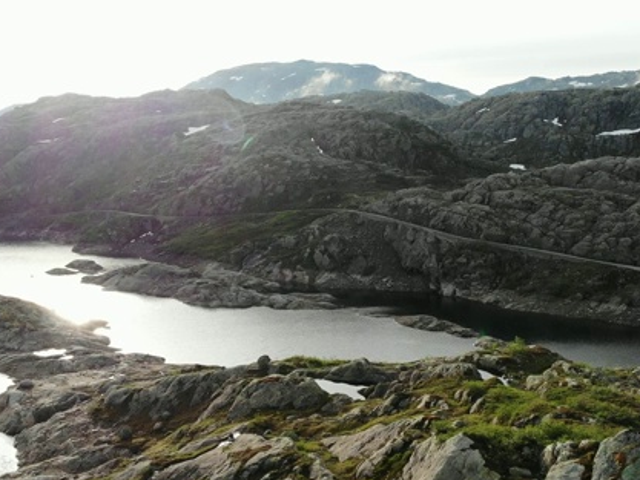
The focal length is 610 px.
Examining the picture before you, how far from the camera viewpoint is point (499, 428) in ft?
99.8

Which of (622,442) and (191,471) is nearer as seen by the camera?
(622,442)

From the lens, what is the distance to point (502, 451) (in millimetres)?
28703

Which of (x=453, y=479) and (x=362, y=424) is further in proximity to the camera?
(x=362, y=424)

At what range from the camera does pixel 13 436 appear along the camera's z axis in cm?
7094

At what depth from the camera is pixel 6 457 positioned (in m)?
65.4

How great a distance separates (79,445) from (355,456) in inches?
1493

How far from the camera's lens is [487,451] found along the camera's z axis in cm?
2861

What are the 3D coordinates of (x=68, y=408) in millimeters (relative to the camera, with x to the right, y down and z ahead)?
(-29101, 19762, 73326)

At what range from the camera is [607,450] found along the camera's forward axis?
2555 centimetres

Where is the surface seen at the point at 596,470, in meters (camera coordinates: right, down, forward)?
(11.81, 9.89, 25.08)

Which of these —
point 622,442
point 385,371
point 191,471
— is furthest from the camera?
point 385,371

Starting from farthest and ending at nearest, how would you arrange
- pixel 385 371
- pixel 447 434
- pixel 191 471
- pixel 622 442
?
1. pixel 385 371
2. pixel 191 471
3. pixel 447 434
4. pixel 622 442

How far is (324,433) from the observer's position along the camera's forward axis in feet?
148

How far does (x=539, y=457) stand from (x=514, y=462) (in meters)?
1.33

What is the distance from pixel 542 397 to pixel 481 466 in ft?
41.4

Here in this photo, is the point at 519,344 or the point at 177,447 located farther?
the point at 519,344

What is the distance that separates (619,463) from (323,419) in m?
27.7

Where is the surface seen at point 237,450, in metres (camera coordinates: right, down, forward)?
(-5.66, 14.62, 42.63)

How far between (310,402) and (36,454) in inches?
1216

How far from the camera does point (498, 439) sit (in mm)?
29346

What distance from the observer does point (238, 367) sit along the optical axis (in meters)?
67.1

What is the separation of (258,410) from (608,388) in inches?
1162
